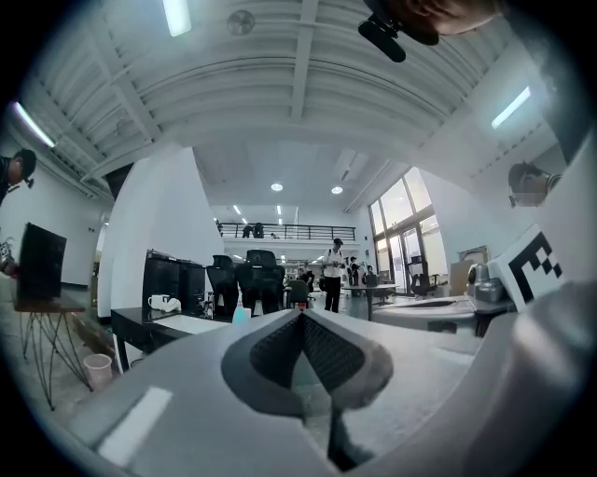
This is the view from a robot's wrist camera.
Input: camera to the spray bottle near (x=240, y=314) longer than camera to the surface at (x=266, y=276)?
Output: no
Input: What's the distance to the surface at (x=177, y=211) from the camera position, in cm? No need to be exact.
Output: Its depth is about 197 centimetres.
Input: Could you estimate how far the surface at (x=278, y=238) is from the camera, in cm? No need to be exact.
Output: 639 centimetres.
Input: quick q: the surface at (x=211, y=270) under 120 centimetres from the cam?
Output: no
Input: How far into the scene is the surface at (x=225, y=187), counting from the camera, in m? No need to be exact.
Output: Roughly 6.26 metres from the viewpoint.
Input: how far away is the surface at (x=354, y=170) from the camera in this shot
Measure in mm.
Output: 5036 millimetres from the camera.
